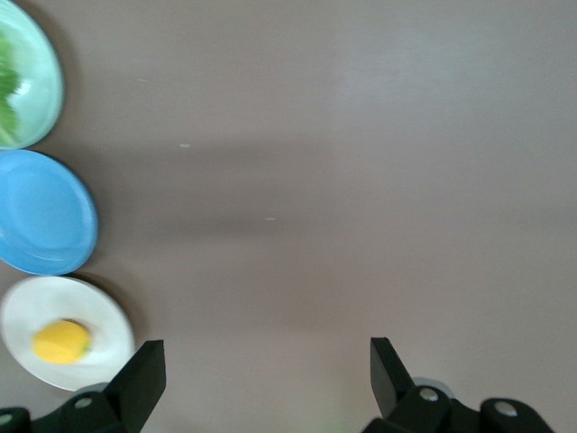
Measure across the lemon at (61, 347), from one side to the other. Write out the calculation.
True size: about 6.7 cm
Edges: (61, 320), (61, 363)
Size in the image = 363 - 320 = 43 px
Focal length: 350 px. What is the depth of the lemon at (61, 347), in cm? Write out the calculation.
Distance = focal length * true size / size in the image = 350 * 6.7 / 43 = 54.5 cm
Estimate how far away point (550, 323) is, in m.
0.517
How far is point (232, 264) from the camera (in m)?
0.538
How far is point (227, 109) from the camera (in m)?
0.470
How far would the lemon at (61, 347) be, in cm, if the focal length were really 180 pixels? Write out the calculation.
Distance = focal length * true size / size in the image = 180 * 6.7 / 43 = 28.0 cm
